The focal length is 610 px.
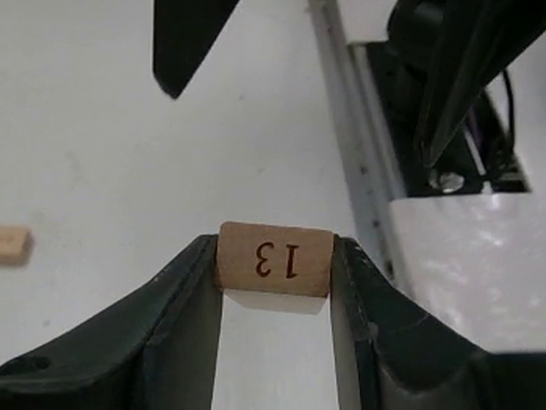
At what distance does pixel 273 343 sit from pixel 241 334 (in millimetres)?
335

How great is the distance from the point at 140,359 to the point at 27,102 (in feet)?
1.772

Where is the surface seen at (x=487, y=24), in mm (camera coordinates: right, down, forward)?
(54, -46, 151)

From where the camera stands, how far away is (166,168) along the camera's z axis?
1.743 feet

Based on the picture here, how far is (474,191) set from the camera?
1.761 ft

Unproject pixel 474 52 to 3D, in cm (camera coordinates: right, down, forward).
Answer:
(5.2, -3.9, 15.3)

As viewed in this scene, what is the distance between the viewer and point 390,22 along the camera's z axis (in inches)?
19.24

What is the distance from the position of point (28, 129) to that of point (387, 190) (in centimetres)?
32.2

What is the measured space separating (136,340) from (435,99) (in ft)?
0.338

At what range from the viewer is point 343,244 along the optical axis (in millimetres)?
130

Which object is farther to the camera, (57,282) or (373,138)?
(373,138)

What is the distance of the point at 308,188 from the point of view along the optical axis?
529mm

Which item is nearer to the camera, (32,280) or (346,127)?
(32,280)

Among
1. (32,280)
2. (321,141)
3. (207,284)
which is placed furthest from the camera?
(321,141)

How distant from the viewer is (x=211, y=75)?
0.603 metres

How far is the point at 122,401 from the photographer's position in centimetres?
4.4

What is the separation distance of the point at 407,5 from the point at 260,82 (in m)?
0.177

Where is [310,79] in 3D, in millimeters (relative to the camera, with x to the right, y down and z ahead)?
(38, -126, 609)

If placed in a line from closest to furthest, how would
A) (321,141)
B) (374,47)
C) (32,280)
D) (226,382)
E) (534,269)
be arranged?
(226,382) → (32,280) → (534,269) → (321,141) → (374,47)

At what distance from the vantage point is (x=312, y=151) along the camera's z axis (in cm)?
55.4

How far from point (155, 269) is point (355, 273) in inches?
14.85

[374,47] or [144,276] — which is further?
[374,47]

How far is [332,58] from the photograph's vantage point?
633 millimetres
